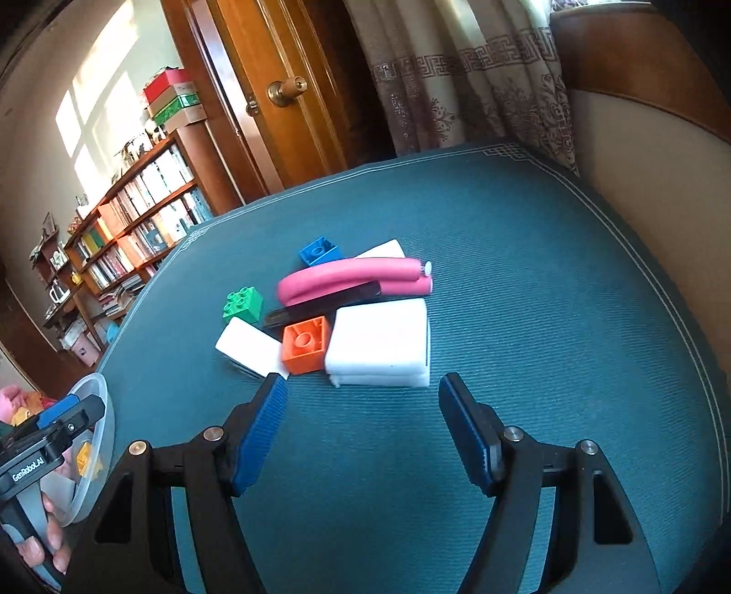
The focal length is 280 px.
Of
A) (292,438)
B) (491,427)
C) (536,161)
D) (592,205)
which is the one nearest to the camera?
(491,427)

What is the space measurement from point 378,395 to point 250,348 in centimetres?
9.9

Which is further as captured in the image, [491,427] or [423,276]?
[423,276]

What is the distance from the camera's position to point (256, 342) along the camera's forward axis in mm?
195

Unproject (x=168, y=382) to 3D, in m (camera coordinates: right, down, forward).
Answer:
(-0.203, 0.087, 0.227)

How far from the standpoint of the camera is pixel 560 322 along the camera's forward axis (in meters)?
0.152

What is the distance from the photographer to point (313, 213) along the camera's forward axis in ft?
1.290

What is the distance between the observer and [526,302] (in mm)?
173

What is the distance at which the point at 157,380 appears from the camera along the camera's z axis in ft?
0.770

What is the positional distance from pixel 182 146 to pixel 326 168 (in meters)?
0.769

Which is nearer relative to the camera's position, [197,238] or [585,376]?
[585,376]

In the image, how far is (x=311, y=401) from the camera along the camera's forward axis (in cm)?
17.2

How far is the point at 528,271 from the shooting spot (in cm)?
19.3

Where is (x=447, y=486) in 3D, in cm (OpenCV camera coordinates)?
(4.1, 9.2, 11.1)

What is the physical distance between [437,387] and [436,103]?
53.9 centimetres

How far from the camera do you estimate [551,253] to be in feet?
0.646

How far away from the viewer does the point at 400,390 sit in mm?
160

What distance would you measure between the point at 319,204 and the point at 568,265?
0.347 metres

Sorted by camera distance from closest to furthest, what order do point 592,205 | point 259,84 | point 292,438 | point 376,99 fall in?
1. point 292,438
2. point 592,205
3. point 259,84
4. point 376,99

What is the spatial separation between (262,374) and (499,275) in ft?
0.627

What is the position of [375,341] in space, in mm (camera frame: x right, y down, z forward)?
(6, 25, 158)

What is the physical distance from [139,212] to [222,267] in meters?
1.383

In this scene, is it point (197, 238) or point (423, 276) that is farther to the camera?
point (197, 238)
